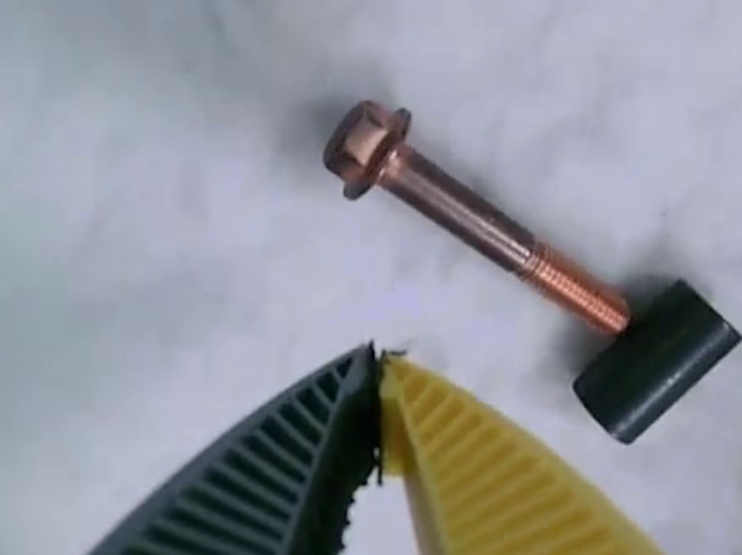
I need the length of the black sleeve at (659, 359). (in m) Round it.
It measures roughly 0.03 m.

How wide is the black sleeve at (659, 359) where the fingers would close on it? (in m) Round it.
My estimate is 0.02 m.

So how far away from us is the copper bolt at (465, 214) in this picture? (in m) Round it.
Approximately 0.16 m.

The black sleeve at (659, 359) — depth? (in m) Round it.
About 0.16 m from the camera.

